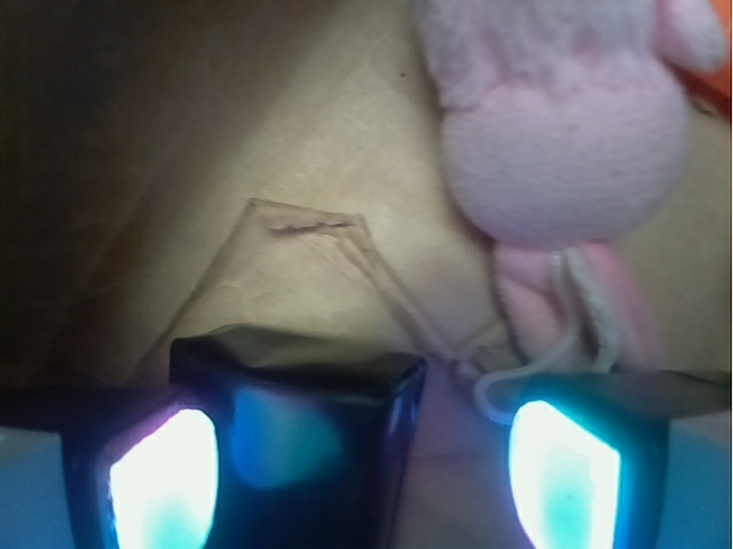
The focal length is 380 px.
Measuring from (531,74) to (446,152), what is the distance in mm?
20

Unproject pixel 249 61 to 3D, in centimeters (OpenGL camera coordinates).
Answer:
(-2.2, 4.8, -8.1)

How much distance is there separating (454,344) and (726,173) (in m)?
0.073

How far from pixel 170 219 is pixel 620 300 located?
9.2 cm

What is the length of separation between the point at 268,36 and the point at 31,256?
0.067 m

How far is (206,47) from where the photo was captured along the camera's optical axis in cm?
7.6

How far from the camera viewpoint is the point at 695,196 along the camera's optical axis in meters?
0.076

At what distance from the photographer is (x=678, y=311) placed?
76mm

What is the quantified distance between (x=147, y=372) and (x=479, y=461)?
0.078 metres

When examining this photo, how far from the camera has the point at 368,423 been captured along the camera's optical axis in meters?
0.060

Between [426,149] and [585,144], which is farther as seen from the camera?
[426,149]

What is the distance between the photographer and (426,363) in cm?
7.9

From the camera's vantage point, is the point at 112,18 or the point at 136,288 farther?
the point at 136,288

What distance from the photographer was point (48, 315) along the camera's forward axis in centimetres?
7.6

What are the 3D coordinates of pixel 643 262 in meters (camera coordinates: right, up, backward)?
(0.063, 0.004, -0.077)

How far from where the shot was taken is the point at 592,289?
0.207ft

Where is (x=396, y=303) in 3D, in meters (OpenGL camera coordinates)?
(0.010, -0.005, -0.081)

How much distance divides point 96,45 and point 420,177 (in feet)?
0.218

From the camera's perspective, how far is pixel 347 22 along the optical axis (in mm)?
82

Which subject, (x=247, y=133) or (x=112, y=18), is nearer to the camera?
(x=112, y=18)

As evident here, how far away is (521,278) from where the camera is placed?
70mm
